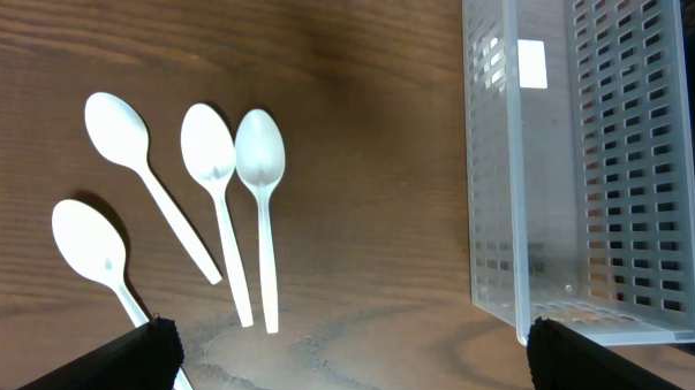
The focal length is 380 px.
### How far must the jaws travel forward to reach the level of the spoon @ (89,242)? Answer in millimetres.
155

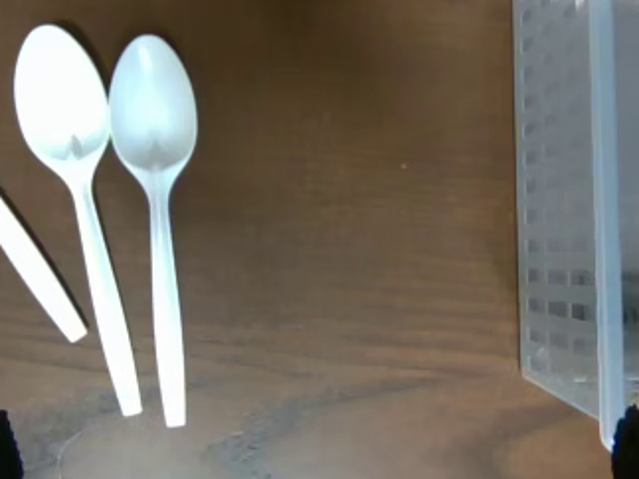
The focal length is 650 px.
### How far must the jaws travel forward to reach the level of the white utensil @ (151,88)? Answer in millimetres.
208

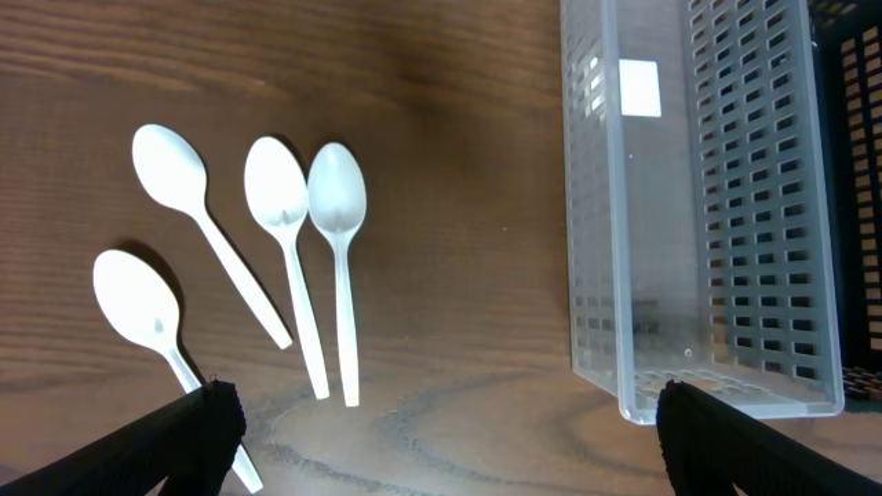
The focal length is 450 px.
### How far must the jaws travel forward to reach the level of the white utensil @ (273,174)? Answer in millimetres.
211

